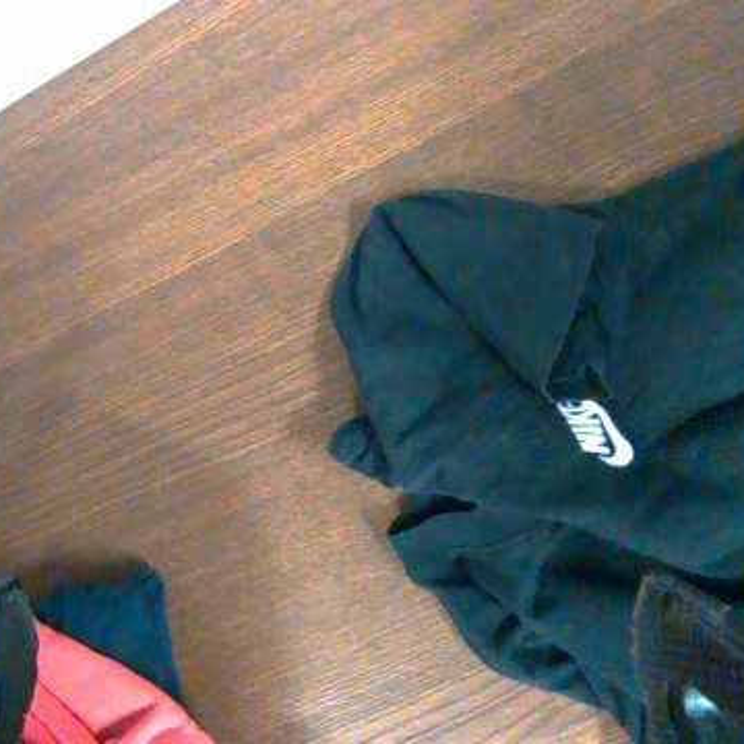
### Compute the offset of the white chest logo from the fingertips (where they meet when closed) in the camera frame, x right, y down, z forward, in inches.
(4.5, -0.4, 8.1)

